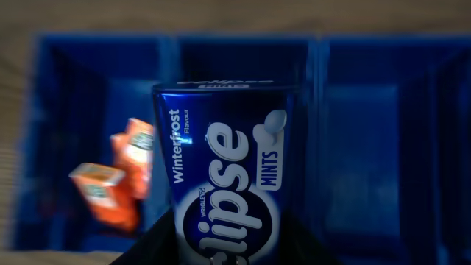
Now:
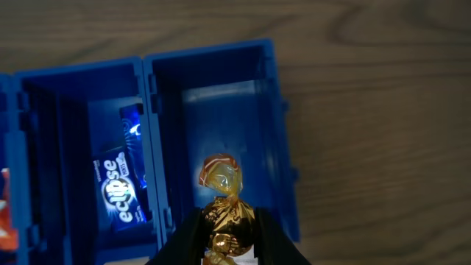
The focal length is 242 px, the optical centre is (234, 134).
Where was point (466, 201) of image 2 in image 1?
out of view
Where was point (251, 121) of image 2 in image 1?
[387, 133]
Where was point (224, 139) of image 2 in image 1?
[354, 148]
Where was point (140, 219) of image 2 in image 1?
hidden
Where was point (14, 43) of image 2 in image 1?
[144, 13]
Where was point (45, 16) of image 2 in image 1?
out of view
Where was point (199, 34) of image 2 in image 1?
[338, 28]
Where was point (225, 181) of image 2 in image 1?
moved
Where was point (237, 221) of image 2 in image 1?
moved
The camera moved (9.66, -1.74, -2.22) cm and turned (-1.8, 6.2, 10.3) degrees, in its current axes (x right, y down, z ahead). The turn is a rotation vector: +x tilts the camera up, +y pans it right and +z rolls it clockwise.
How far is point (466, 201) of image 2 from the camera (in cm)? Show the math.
In image 1: out of view, so can't triangulate
Estimated depth ≈ 25.6 cm
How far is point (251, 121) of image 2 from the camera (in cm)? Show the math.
In image 1: (387, 133)
Lens distortion: small
Without the rotation = (387, 133) rotated by (1.8, -6.2, -10.3) degrees = (350, 102)
Parallax in x = 350 − 251 = 99 px
Pixels from centre = 350 − 234 = 116 px
Depth = (focal length × move right − pixels from centre × move ahead) ÷ parallax = (242 × 9.66 − 116 × (-2.22)) ÷ 99 = (2337.72 − (-257.52)) ÷ 99 = 2595.24 ÷ 99 = 26.2 cm
